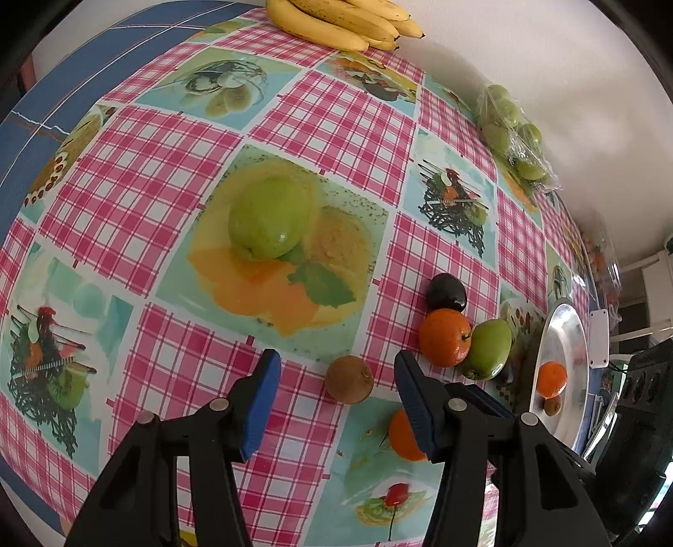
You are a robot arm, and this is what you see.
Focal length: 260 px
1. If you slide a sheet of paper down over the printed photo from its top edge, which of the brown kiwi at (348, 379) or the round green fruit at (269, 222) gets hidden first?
The round green fruit
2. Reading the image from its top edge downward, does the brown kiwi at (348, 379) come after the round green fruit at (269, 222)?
Yes
